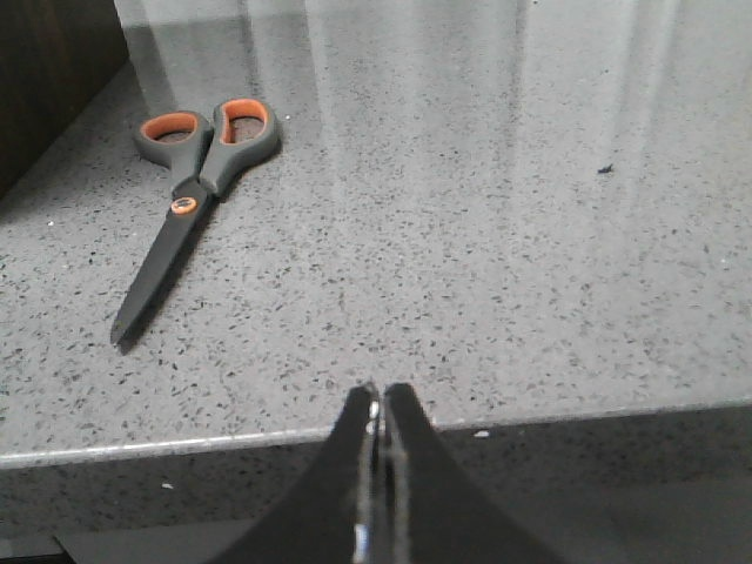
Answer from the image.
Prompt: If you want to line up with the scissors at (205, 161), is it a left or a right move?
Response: left

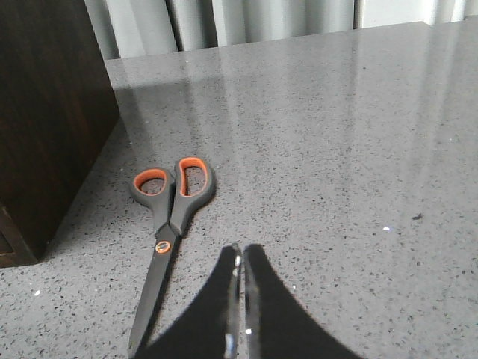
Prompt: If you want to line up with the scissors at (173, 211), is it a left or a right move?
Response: left

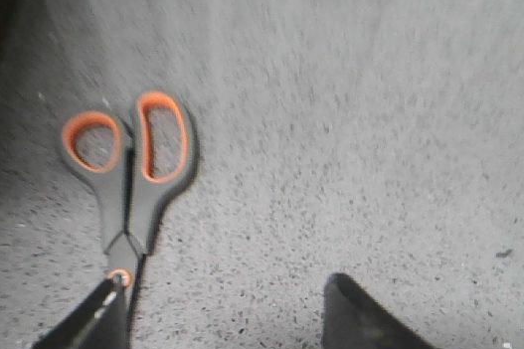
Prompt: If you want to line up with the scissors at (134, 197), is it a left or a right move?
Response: left

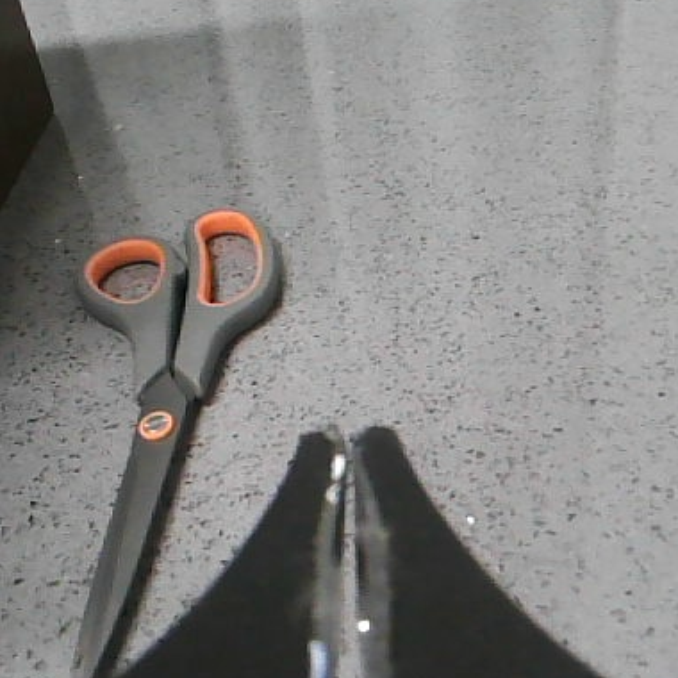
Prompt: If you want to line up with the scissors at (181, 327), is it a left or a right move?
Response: left

